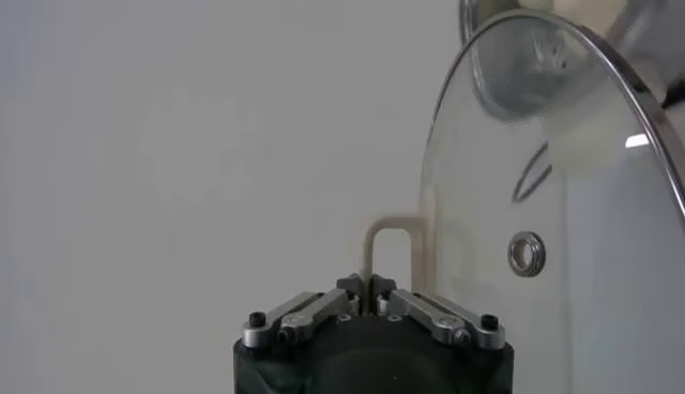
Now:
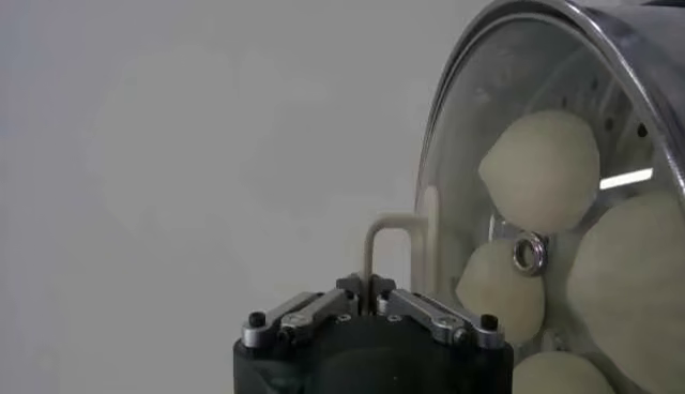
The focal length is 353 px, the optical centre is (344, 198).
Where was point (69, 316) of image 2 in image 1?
[132, 137]
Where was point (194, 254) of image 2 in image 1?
[238, 75]
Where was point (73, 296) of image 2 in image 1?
[133, 119]
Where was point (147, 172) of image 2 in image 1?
[184, 0]
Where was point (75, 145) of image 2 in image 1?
out of view
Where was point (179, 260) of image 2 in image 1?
[225, 81]
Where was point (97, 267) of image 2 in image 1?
[151, 92]
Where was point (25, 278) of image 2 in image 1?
[87, 106]
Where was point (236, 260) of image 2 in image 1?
[278, 78]
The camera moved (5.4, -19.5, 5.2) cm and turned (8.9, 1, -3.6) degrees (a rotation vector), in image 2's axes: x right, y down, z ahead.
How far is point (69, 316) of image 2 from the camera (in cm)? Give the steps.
Match in image 1: (132, 137)
Lens distortion: small
Without the rotation = (132, 137) rotated by (-8.9, -1, 3.6) degrees = (130, 179)
Parallax in y = 179 − 316 = -137 px
Pixels from centre = 179 − 198 = -19 px
Depth = (focal length × move down − pixels from centre × move ahead) ÷ parallax = (353 × (-19.5) − (-19) × 5.2) ÷ (-137) = (-6883.5 − (-98.8)) ÷ (-137) = -6784.7 ÷ (-137) = 49.5 cm
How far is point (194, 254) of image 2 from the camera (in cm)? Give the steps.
Match in image 1: (238, 75)
Lens distortion: small
Without the rotation = (238, 75) rotated by (-8.9, -1, 3.6) degrees = (242, 127)
Parallax in y = 127 − 254 = -127 px
Pixels from centre = 127 − 198 = -71 px
Depth = (focal length × move down − pixels from centre × move ahead) ÷ parallax = (353 × (-19.5) − (-71) × 5.2) ÷ (-127) = (-6883.5 − (-369.2)) ÷ (-127) = -6514.3 ÷ (-127) = 51.3 cm
